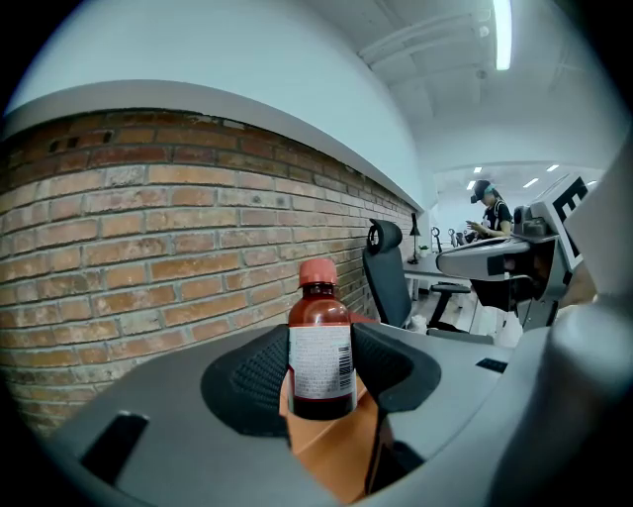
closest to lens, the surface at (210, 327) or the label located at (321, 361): The label located at (321, 361).
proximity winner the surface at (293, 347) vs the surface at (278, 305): The surface at (293, 347).
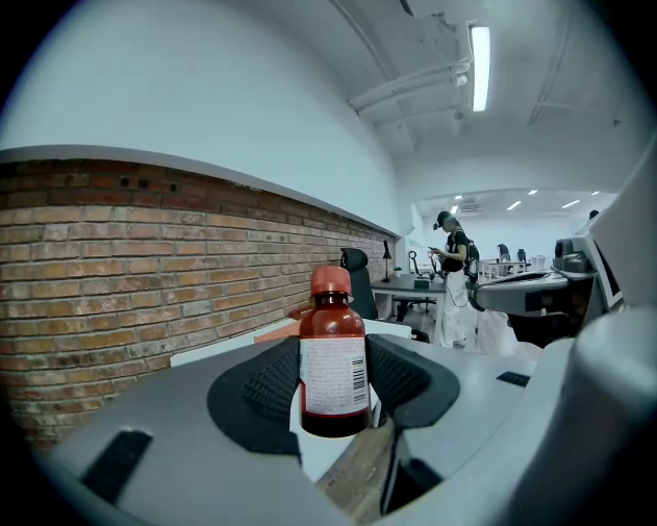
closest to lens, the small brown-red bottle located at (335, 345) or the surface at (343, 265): The small brown-red bottle located at (335, 345).
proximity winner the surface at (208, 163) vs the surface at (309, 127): The surface at (208, 163).
